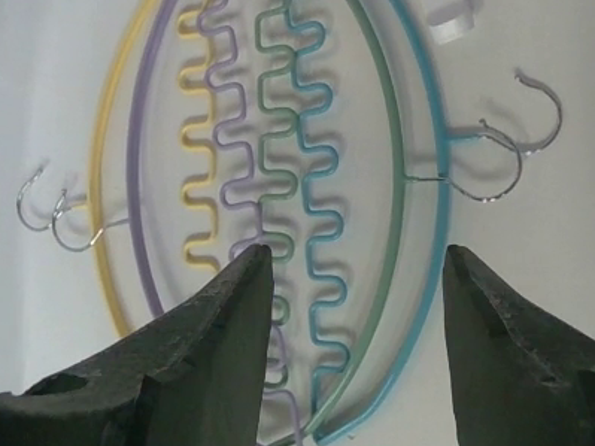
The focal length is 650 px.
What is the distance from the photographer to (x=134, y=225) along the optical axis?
54.8 centimetres

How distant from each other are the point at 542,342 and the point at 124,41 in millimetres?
543

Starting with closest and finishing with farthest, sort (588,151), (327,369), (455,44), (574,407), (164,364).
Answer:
(574,407) → (164,364) → (588,151) → (455,44) → (327,369)

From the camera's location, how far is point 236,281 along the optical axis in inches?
4.79

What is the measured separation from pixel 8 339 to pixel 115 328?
127mm

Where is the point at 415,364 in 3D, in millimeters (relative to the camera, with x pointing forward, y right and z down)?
(453, 84, 99)

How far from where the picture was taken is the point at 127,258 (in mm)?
565

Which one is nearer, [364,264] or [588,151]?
[588,151]

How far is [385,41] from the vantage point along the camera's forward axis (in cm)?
46.0

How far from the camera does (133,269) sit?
562mm

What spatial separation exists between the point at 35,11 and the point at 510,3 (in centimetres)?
44.0

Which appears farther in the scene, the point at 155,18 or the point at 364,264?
the point at 155,18

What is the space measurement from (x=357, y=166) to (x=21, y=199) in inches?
13.10

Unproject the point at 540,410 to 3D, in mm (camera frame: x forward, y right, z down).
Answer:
(68, 26, 20)

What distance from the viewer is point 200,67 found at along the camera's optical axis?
1.743ft

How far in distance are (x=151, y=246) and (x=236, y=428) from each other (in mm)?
456

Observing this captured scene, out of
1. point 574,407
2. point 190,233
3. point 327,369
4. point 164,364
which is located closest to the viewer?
point 574,407

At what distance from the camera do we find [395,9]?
45.3cm

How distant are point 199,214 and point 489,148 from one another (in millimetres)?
239

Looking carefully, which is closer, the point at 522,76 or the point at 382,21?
the point at 522,76

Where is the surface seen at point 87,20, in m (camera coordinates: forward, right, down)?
(0.589, -0.187, -0.183)

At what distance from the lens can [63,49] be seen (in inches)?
23.62

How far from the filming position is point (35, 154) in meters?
0.614
